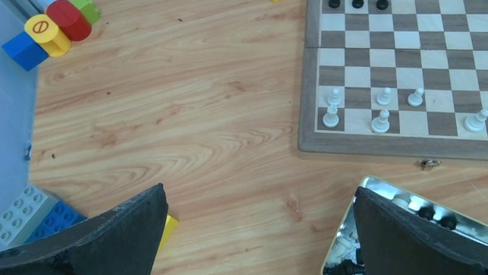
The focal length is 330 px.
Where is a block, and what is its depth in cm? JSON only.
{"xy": [41, 28], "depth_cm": 47.5}
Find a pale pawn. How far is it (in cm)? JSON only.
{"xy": [329, 119], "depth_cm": 37.4}
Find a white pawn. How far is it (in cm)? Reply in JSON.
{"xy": [475, 121], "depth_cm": 35.7}
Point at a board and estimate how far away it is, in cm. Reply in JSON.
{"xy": [454, 45], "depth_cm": 40.2}
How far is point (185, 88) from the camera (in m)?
0.448
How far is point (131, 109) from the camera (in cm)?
44.3
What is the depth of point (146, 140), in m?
0.422
